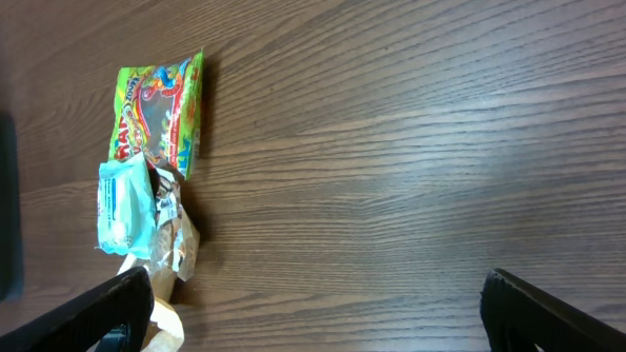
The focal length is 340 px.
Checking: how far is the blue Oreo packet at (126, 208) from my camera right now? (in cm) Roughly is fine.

about 40 centimetres

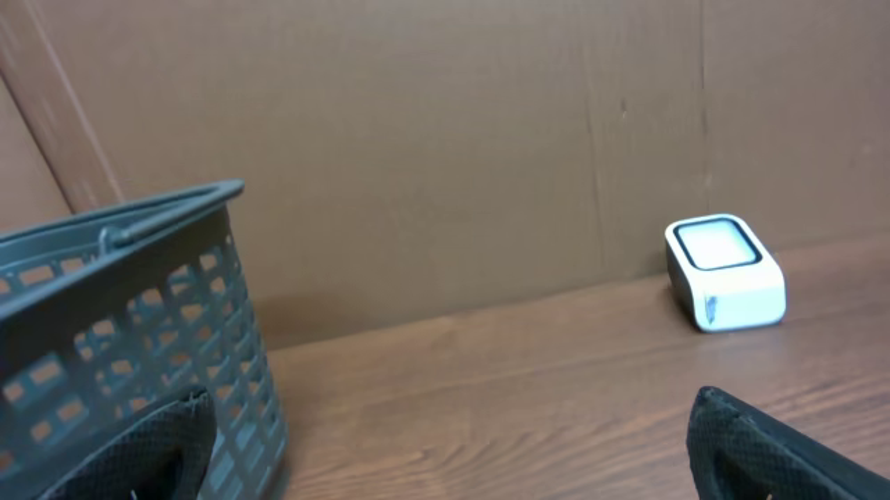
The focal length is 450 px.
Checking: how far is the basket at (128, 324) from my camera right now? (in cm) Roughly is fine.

about 26 centimetres

